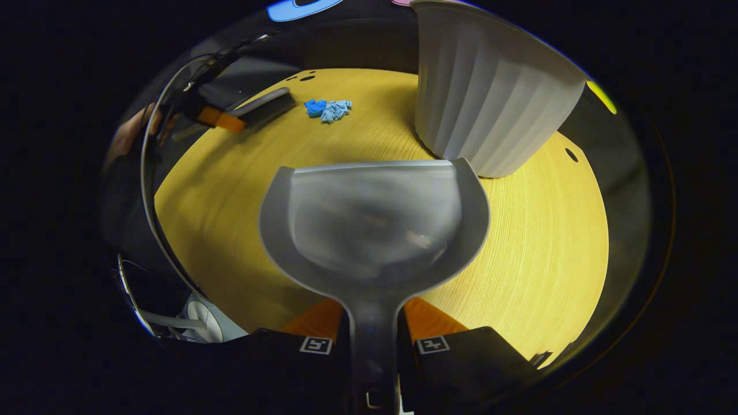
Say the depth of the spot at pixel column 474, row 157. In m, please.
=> Somewhere near 0.180m.
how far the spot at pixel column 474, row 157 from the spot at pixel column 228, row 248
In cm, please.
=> I'd say 32.6cm.
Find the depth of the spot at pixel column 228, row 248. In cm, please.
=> Somewhere near 18.0cm.
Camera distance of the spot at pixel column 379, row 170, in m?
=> About 0.188m from the camera.
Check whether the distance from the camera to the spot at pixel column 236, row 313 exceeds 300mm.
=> no
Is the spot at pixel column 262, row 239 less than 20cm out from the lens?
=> yes
